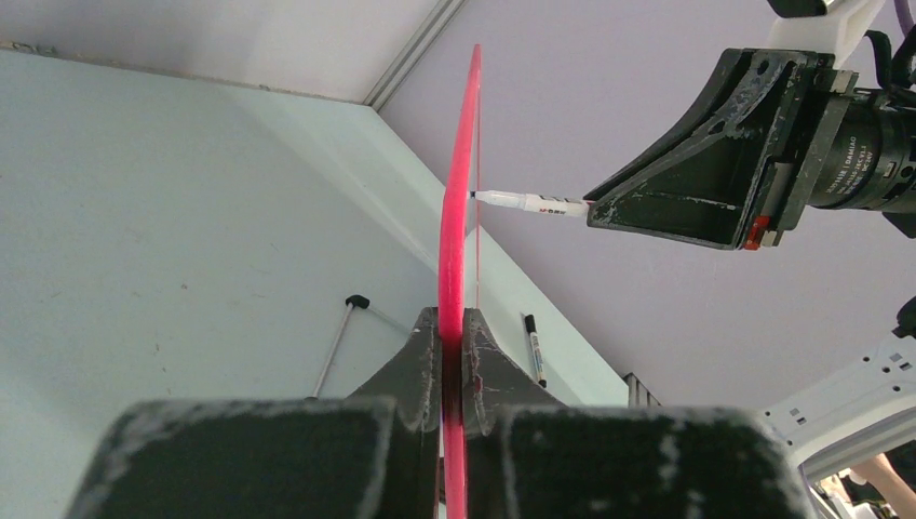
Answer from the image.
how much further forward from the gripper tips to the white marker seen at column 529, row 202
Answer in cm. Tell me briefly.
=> Looks like 11.9cm.
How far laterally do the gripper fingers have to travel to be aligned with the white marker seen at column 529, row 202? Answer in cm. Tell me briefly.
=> About 4.2cm right, I think.
